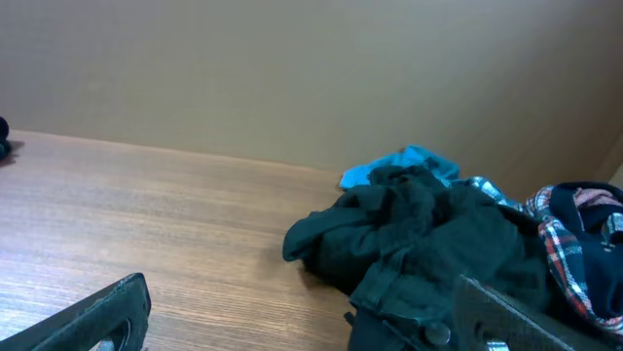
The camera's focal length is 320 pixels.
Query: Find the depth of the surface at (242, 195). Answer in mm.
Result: Around 504 millimeters
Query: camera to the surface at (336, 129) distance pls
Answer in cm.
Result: Around 59.6 centimeters
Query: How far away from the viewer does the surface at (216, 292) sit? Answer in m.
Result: Around 0.325 meters
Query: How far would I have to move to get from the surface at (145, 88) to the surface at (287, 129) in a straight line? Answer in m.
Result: Around 0.277 meters
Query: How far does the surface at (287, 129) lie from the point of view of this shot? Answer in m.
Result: Around 0.603 meters
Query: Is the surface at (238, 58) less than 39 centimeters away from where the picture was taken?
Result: No
